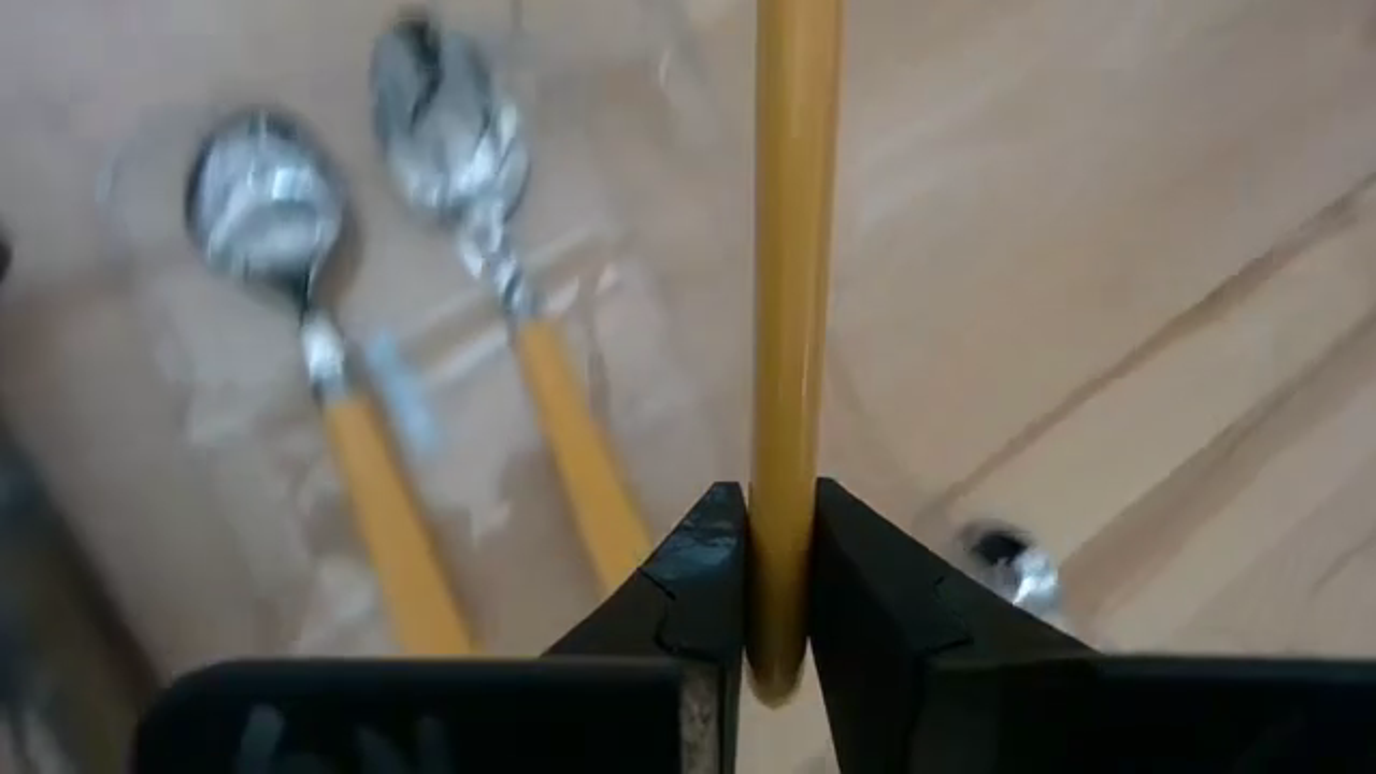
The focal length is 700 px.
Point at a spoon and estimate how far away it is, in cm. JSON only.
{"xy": [265, 192], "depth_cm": 21.4}
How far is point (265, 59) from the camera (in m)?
0.223
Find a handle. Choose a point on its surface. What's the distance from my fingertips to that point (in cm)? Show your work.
Where the fingertips would meet: at (758, 515), depth ≈ 11.0 cm
Handle: at (613, 536), depth ≈ 22.3 cm
Forward = object depth − fingertip depth = 22.3 − 11.0 = 11.3 cm
Right of the fingertips ≈ -3.6 cm
Down from the fingertips ≈ 2.7 cm
Straight-line distance = √(forward² + right² + down²) = √(11.3² + (-3.6)² + 2.7²) = 12.2 cm
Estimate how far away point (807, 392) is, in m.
0.080
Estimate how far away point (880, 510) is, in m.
0.250
